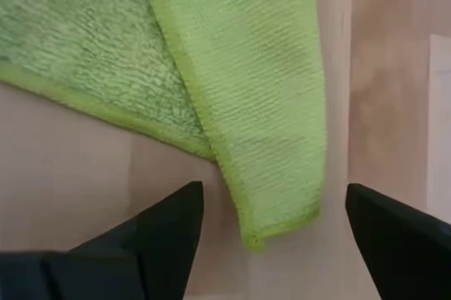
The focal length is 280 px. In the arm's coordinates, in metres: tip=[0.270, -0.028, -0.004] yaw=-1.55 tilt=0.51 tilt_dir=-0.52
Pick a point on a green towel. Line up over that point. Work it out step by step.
Green towel: pixel (264, 146)
Spot straight below the gripper: (272, 202)
Offset right in the picture: about -0.004 m
Offset up in the picture: about 0.022 m
Picture right, in the arm's axes = (cos(yaw), sin(yaw)) = (cos(-1.55), sin(-1.55)) = (0.021, -1.000)
Picture up, in the arm's axes = (-sin(yaw), cos(yaw)) = (1.000, 0.021)
Move = offset right * picture right + offset up * picture up = -0.004 * (0.021, -1.000) + 0.022 * (1.000, 0.021) = (0.022, 0.004) m
New position = tip + move = (0.270, -0.028) + (0.022, 0.004) = (0.292, -0.024) m
Distance to move = sqrt(0.022^2 + 0.004^2) = 0.022 m
Lined up before the move (within 0.02 m)? 0.022 >= 0.02, so no
